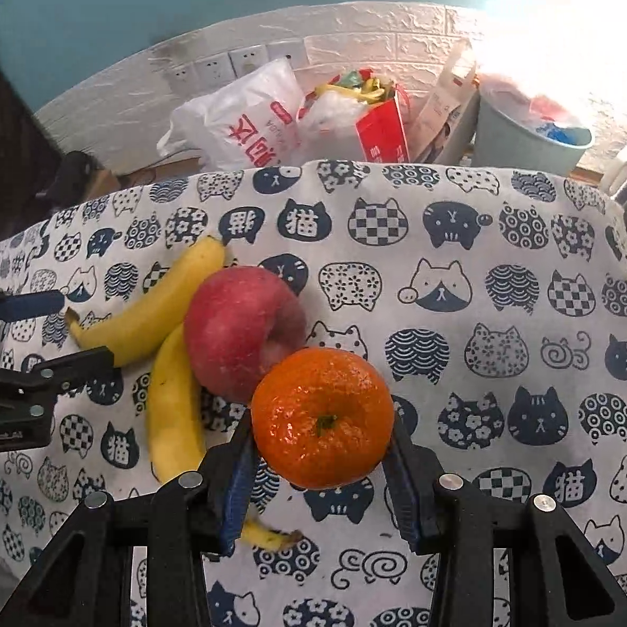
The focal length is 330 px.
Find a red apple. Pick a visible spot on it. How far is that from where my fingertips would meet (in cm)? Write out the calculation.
Where the fingertips would meet: pixel (323, 428), depth ≈ 12.9 cm
Red apple: pixel (244, 322), depth ≈ 15.0 cm
Ahead = object depth - fingertip depth = 15.0 - 12.9 = 2.1 cm
Right of the fingertips ≈ -3.7 cm
Down from the fingertips ≈ -4.4 cm
Straight-line distance = sqrt(ahead^2 + right^2 + down^2) = sqrt(2.1^2 + (-3.7)^2 + (-4.4)^2) = 6.1 cm
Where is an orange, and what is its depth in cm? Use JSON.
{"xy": [321, 408], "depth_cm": 8.9}
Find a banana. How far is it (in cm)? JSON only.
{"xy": [133, 334], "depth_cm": 19.5}
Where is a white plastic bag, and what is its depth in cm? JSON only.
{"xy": [244, 124], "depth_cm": 53.2}
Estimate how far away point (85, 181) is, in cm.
72.3
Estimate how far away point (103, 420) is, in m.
0.20
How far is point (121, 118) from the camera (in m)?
0.62
